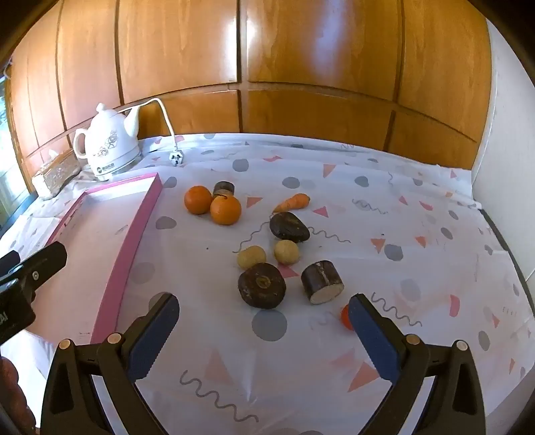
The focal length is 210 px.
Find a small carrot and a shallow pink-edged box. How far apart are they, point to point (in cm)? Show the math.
Small carrot: at (300, 200), depth ≈ 28.8 cm
Shallow pink-edged box: at (110, 239), depth ≈ 23.2 cm
Offset across the image ≈ 27.3 cm
Depth offset = 28.8 − 23.2 = 5.6 cm
Straight-line distance = √(offset across the image² + depth offset²) = √(27.3² + 5.6²) = 27.9 cm
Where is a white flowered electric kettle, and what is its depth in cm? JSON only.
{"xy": [112, 147], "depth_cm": 35.6}
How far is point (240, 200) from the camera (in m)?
0.30
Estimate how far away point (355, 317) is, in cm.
9.6
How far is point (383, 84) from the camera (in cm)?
33.2
